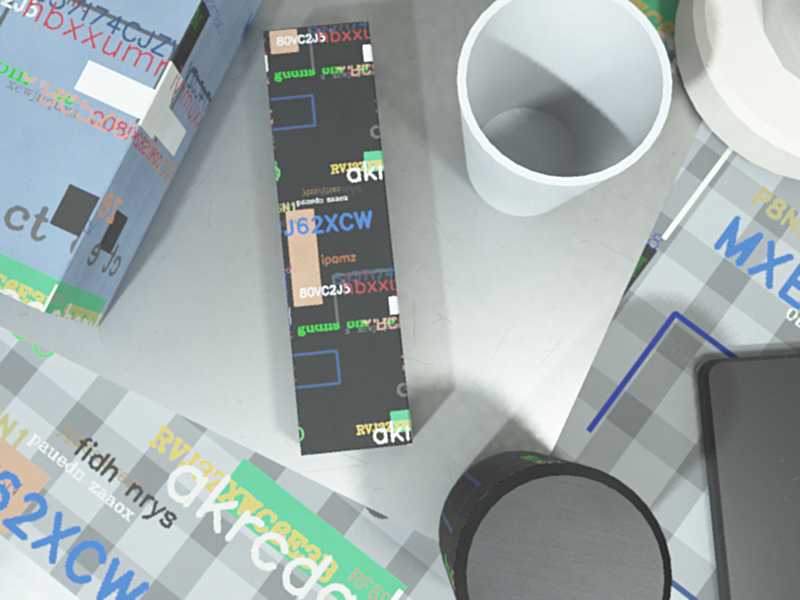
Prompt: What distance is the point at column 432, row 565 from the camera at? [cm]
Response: 41.5 centimetres

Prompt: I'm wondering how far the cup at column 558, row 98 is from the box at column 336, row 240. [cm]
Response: 12.2 centimetres

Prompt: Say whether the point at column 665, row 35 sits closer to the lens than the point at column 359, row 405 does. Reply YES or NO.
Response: NO

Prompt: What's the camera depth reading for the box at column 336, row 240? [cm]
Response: 39.1 centimetres

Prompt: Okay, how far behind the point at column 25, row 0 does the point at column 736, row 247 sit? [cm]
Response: 6.0 centimetres

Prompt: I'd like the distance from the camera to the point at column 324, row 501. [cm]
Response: 41.8 centimetres

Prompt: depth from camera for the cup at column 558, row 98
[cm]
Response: 41.7 centimetres

